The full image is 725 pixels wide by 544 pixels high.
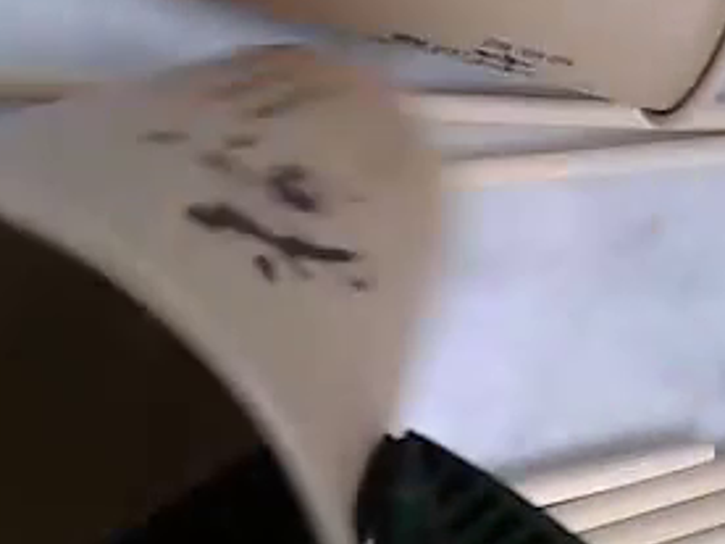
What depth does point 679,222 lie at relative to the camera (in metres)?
0.21

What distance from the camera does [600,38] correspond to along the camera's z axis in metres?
0.16

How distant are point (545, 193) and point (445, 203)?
0.062 ft

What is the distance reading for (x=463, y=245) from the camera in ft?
0.65

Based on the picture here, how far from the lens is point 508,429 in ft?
0.64

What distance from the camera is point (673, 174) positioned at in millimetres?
208

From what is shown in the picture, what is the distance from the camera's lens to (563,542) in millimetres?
111

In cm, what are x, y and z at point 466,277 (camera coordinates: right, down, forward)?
(1.7, 0.1, 19.7)

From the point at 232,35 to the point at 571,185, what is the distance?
2.46 inches

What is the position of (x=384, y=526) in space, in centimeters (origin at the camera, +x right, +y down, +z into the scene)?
(0.2, 2.6, 11.9)

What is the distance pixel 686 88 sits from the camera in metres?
0.17

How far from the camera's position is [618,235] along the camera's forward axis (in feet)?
0.67

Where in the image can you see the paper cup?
(9,398)
